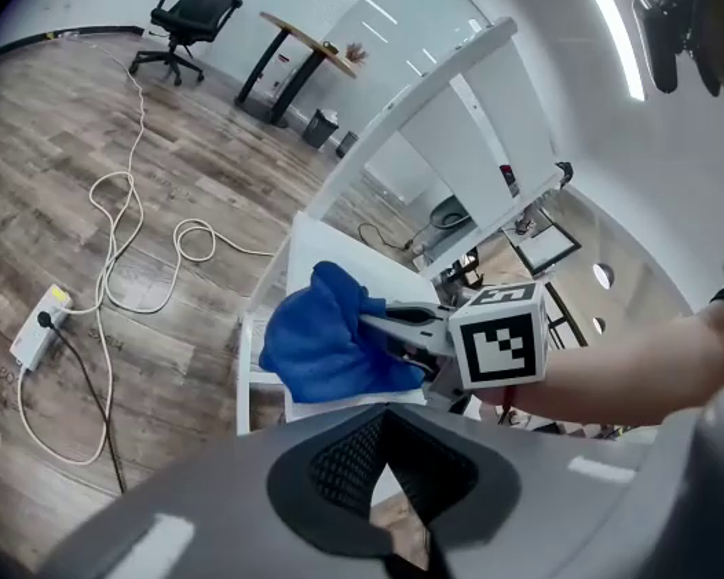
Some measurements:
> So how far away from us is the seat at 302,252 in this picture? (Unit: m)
0.278
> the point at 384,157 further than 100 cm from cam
Yep
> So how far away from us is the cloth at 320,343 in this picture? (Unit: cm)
19.9
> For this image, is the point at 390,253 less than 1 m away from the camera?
Nope
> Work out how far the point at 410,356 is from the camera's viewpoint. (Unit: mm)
194
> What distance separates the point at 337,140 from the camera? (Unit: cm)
228.7
